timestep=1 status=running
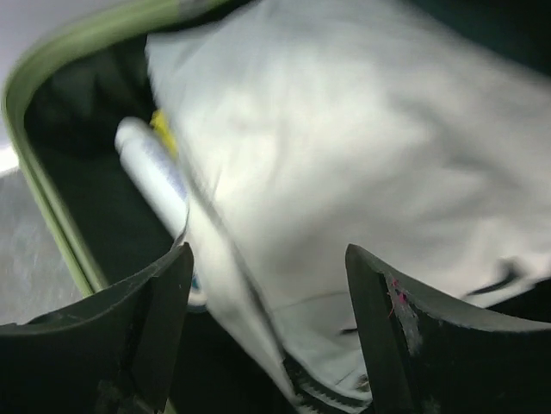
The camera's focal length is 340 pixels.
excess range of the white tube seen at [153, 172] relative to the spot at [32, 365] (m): 0.243
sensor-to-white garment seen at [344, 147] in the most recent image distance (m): 0.209
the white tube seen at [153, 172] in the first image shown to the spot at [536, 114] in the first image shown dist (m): 0.286
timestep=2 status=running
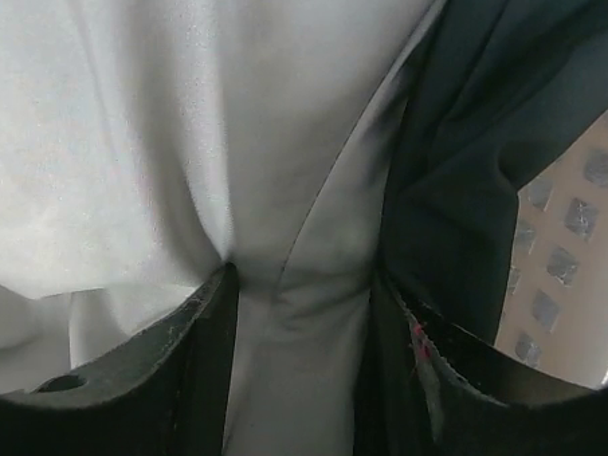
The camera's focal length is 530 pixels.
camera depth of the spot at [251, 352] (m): 0.148
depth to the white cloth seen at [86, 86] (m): 0.112
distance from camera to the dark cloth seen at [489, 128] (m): 0.112
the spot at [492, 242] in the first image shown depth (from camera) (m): 0.172
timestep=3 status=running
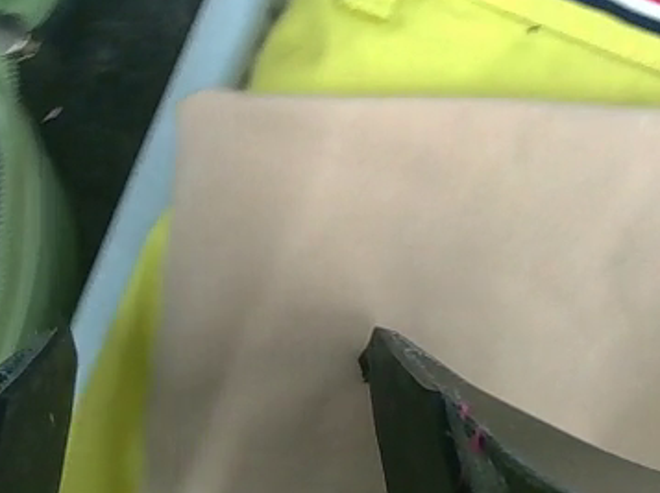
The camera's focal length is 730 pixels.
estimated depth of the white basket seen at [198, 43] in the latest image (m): 0.183
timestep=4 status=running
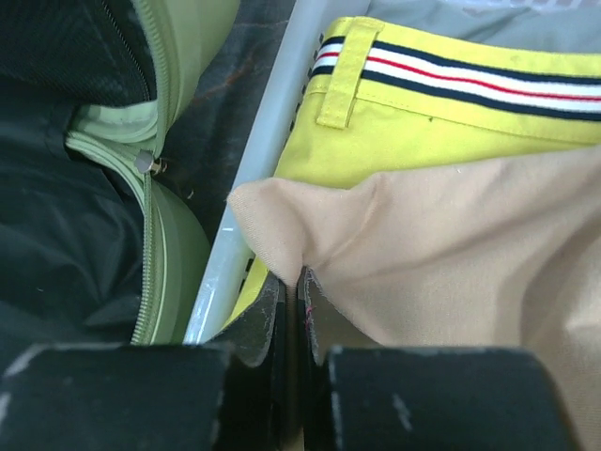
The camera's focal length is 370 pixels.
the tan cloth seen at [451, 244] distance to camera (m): 0.143
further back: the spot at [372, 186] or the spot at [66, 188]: spot at [66, 188]
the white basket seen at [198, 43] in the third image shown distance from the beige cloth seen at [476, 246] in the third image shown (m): 0.086
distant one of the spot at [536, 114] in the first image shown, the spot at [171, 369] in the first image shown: spot at [536, 114] in the first image shown
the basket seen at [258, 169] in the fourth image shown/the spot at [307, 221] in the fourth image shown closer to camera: spot at [307, 221] in the fourth image shown
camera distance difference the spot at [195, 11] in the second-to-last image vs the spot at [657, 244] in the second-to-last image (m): 0.130
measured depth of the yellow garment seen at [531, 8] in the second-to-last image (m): 0.180
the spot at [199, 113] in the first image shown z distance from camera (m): 0.231
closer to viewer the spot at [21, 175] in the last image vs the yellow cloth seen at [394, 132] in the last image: yellow cloth seen at [394, 132] in the last image
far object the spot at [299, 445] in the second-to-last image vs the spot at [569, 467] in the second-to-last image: spot at [299, 445] in the second-to-last image
